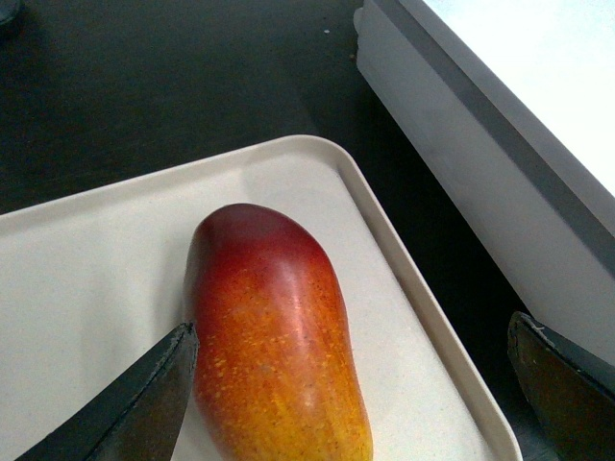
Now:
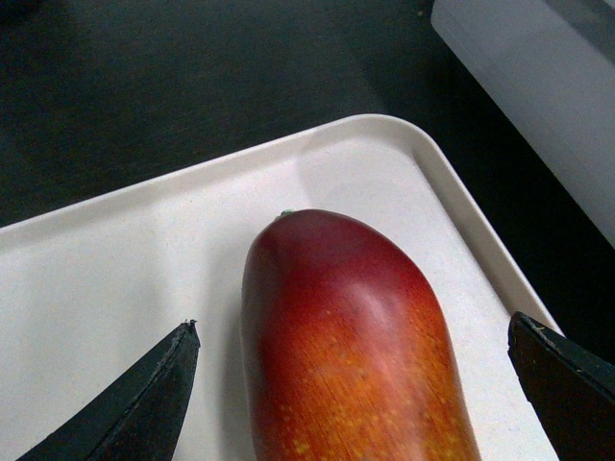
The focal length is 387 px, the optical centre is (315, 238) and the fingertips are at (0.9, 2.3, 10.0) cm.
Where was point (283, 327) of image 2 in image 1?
[212, 282]
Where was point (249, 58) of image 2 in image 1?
[205, 86]
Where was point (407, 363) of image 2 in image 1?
[300, 304]
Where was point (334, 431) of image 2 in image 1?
[243, 349]
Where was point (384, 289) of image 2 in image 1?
[289, 256]
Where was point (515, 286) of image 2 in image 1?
[406, 267]
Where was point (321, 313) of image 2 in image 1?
[240, 271]
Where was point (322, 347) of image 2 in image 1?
[238, 293]
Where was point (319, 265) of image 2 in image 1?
[242, 239]
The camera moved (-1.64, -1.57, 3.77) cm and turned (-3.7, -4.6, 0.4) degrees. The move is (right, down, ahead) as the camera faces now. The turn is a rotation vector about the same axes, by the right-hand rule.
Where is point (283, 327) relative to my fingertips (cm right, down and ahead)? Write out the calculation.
In image 1: (212, 282)
Lens distortion: small
Corrected for the turn = (212, 282) rotated by (3.7, 4.6, -0.4) degrees = (245, 257)
Disparity in y = 257 - 327 = -70 px
Pixels from centre = 257 - 238 = 19 px
Depth = (focal length * move down - pixels from centre * move ahead) / disparity = (387 * (-1.57) - 19 * 3.77) / (-70) = (-607.59 - 71.63) / (-70) = -679.22 / (-70) = 9.7 cm
Right of the camera = (x - centre x) * depth / focal length = (283 - 315) * 9.7 / 387 = -0.8 cm
Down from the camera = (y - centre y) * depth / focal length = (327 - 238) * 9.7 / 387 = 2.2 cm
Offset = (right, down, depth) - fingertips = (-0.8, 2.2, 9.7) - (0.9, 2.3, 10.0) = (-1.7, -0.1, -0.3) cm
Between the fingers? yes
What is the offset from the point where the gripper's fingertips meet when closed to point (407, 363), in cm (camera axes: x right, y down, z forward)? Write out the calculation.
In image 1: (300, 304)
Lens distortion: small
Corrected for the turn = (300, 304) rotated by (3.7, 4.6, -0.4) degrees = (331, 279)
Disparity in y = 279 - 363 = -84 px
Pixels from centre = 279 - 238 = 41 px
Depth = (focal length * move down - pixels from centre * move ahead) / disparity = (387 * (-1.57) - 41 * 3.77) / (-84) = (-607.59 - 154.57) / (-84) = -762.16 / (-84) = 9.1 cm
Right of the camera = (x - centre x) * depth / focal length = (407 - 315) * 9.1 / 387 = 2.2 cm
Down from the camera = (y - centre y) * depth / focal length = (363 - 238) * 9.1 / 387 = 2.9 cm
Offset = (right, down, depth) - fingertips = (2.2, 2.9, 9.1) - (0.9, 2.3, 10.0) = (1.3, 0.6, -0.9) cm
Between the fingers? yes
